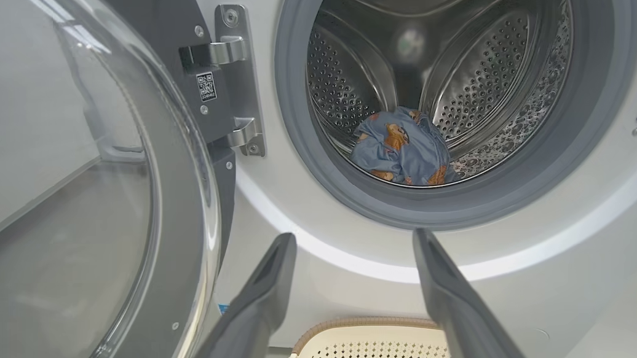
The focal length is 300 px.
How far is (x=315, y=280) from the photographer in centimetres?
41.5

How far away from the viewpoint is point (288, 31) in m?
0.265

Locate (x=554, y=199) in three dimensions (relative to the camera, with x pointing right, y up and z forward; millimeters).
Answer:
(274, -23, 317)

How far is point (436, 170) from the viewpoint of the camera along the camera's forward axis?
0.426m

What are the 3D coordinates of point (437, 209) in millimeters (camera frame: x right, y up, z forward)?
(149, -38, 358)

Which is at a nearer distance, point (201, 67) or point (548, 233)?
point (201, 67)

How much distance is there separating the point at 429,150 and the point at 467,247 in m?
0.148

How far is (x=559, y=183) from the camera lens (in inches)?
12.04

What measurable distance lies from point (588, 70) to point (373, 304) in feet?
1.236

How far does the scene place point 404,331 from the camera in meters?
0.410

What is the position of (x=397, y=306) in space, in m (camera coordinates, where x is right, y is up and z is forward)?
(0.116, -0.187, 0.415)

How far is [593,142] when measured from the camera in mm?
279

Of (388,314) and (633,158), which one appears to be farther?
(388,314)

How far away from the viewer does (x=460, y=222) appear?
1.164 feet

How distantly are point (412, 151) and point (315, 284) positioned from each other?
236mm

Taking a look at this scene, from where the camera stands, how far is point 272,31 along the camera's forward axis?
270 millimetres

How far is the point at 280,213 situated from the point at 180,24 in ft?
0.742

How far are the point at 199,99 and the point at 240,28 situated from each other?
0.265ft

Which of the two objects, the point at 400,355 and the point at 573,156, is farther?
the point at 400,355

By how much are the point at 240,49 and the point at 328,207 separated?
0.196 m

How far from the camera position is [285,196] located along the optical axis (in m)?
0.370
